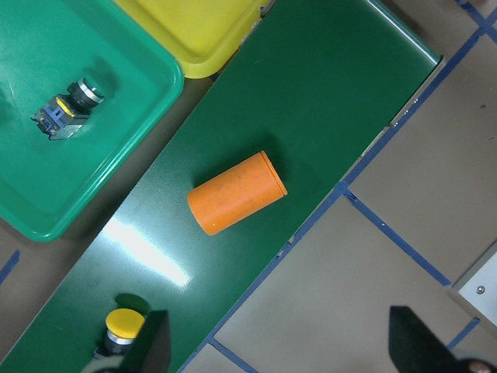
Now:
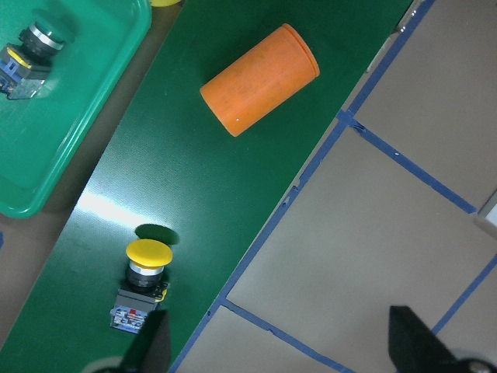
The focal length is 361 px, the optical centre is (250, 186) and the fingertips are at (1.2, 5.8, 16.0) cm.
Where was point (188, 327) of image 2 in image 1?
[177, 362]
